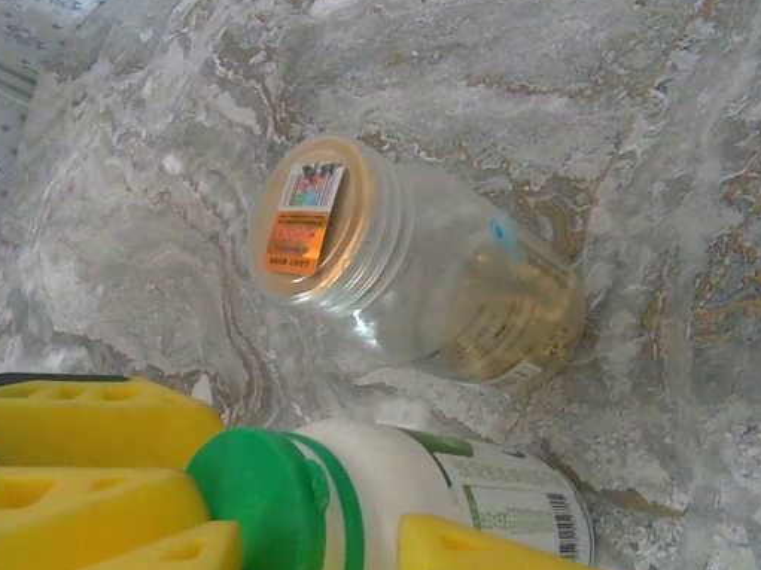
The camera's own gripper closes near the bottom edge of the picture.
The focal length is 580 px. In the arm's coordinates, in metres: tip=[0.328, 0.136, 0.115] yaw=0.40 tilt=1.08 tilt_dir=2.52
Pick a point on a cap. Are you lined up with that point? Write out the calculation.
Cap: at (262, 533)
Where the gripper would land if lowered straight down: (322, 545)
Gap right in the image ~ -0.007 m
Gap up in the image ~ 0.002 m
Image right, in the arm's axes = (cos(yaw), sin(yaw)) = (cos(0.40), sin(0.40)) = (0.921, 0.389)
Image up, in the arm's axes = (-sin(yaw), cos(yaw)) = (-0.389, 0.921)
Move = gap right * image right + gap up * image up = -0.007 * (0.921, 0.389) + 0.002 * (-0.389, 0.921) = (-0.007, -0.001) m
Goal = tip + move = (0.328, 0.136) + (-0.007, -0.001) = (0.321, 0.135) m
Length of the move = sqrt((-0.007)**2 + (-0.001)**2) = 0.007 m
Lined up (within 0.02 m)? 0.007 < 0.02, so yes
